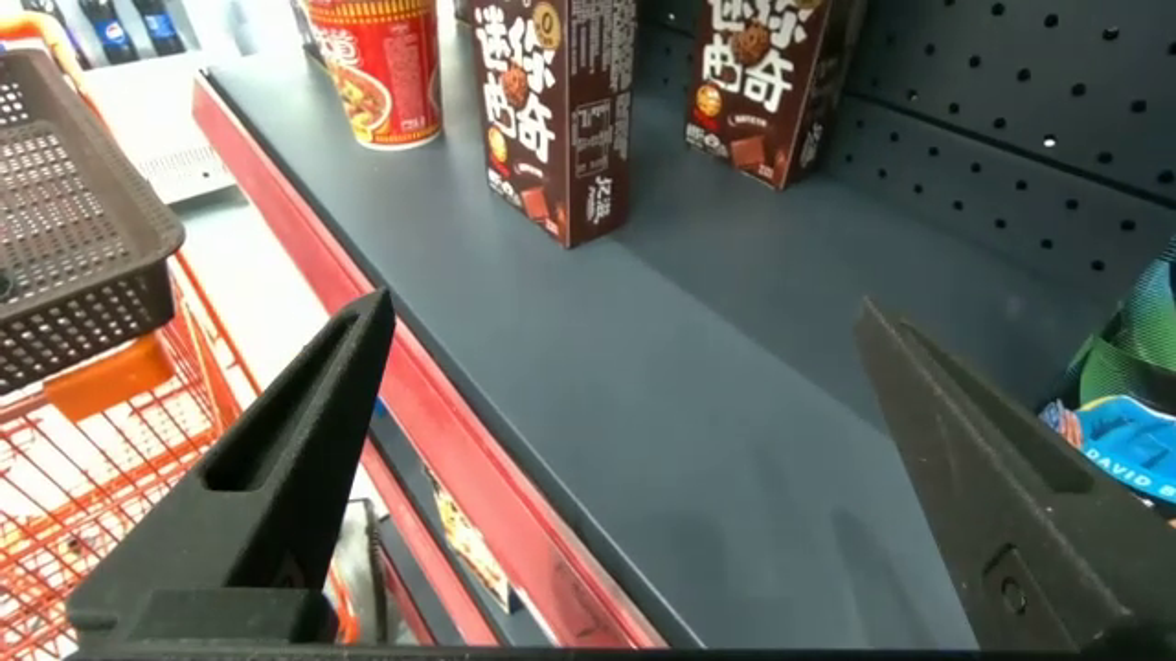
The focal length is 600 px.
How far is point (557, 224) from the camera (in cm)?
32.2
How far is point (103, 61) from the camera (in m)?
1.542
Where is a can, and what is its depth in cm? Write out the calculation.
Position in the image: (373, 33)
Edge pixels: (332, 75), (438, 72)
Size in the image = √((438 - 332)² + (75 - 72)²) = 106 px
Actual size ≈ 6.6 cm
Depth = focal length · actual size / size in the image = 600 · 6.6 / 106 = 37.4 cm
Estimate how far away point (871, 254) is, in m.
0.321
